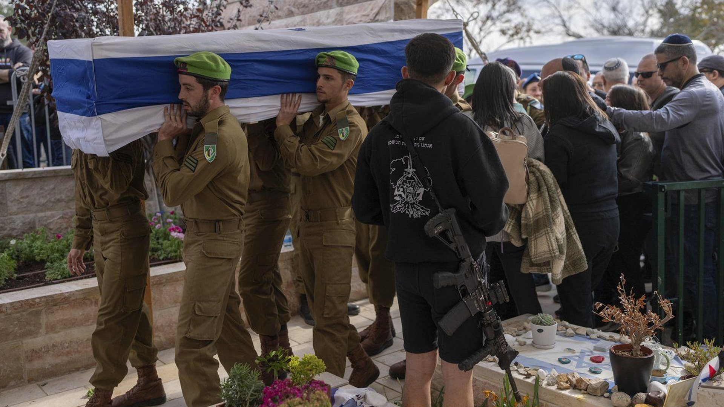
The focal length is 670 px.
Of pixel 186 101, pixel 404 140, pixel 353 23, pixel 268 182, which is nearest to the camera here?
pixel 404 140

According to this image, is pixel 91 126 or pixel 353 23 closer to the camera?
pixel 91 126

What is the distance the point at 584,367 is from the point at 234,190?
210 centimetres

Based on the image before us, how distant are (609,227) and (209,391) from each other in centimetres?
264

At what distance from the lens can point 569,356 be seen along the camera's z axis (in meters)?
3.78

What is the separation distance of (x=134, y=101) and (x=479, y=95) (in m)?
2.02

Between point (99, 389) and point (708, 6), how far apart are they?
85.5 feet

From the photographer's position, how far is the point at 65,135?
353cm

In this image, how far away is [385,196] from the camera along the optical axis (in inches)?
116

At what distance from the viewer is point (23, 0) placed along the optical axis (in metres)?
5.38

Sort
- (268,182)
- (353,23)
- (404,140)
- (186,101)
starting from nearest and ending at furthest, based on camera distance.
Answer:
(404,140), (186,101), (268,182), (353,23)

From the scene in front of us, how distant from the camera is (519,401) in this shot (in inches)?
120

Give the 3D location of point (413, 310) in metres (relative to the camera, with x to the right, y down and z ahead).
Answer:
(0.23, 0.47, 2.93)

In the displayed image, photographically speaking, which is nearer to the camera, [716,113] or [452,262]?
[452,262]

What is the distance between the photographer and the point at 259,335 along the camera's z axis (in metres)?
4.29

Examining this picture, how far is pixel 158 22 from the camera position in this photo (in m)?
5.92

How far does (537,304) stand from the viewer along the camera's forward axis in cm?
439

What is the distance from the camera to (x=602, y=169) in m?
4.23

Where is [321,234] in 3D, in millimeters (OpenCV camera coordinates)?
(-233, 183, 3871)

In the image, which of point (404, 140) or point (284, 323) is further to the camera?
point (284, 323)

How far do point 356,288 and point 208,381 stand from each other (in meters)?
2.82

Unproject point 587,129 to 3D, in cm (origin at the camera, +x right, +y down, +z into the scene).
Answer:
(140, -46, 415)

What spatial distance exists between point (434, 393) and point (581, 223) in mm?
1485
